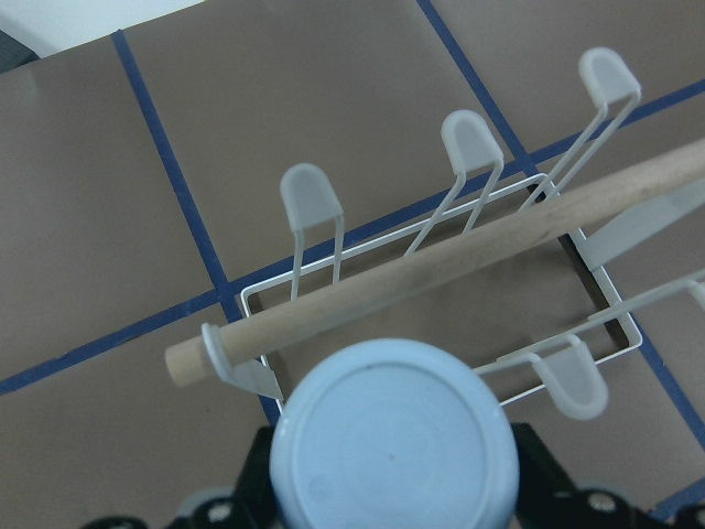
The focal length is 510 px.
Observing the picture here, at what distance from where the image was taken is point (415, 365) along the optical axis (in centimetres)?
13.6

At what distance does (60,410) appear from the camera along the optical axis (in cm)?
32.1

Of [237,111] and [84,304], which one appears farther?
[237,111]

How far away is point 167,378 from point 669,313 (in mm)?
331

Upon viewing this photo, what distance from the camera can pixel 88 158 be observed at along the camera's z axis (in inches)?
14.73

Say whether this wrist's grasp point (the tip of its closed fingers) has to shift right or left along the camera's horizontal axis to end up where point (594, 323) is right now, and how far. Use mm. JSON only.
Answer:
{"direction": "right", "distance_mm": 125}

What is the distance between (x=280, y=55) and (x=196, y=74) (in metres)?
0.07

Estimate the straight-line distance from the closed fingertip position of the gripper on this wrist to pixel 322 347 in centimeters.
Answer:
17.5

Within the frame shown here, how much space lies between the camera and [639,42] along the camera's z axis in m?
0.41

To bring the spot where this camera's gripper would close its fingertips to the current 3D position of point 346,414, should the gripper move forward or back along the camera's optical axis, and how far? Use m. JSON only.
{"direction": "back", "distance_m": 0.029}

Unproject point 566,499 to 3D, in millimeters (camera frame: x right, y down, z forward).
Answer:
(46, 52, 112)

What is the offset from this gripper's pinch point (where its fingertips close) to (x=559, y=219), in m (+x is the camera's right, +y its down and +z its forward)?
(0.057, -0.073, 0.012)

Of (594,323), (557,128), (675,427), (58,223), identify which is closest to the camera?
(594,323)

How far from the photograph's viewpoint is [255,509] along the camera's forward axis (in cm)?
11.6

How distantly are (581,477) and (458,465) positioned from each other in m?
0.23

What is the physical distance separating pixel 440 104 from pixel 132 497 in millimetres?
338

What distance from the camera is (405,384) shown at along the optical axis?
0.441ft

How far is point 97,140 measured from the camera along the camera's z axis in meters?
0.38

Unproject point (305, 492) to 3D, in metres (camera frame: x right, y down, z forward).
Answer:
(-0.012, 0.055, 0.125)

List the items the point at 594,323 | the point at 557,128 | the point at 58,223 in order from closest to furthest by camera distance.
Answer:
1. the point at 594,323
2. the point at 58,223
3. the point at 557,128

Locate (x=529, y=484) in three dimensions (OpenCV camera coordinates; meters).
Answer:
(0.045, 0.057, 0.132)

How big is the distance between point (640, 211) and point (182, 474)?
303mm

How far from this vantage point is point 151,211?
362 millimetres

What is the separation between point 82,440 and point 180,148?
207mm

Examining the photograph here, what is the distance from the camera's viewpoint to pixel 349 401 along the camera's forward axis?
13.3 cm

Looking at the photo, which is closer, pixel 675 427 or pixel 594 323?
pixel 594 323

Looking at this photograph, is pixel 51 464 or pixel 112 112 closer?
pixel 51 464
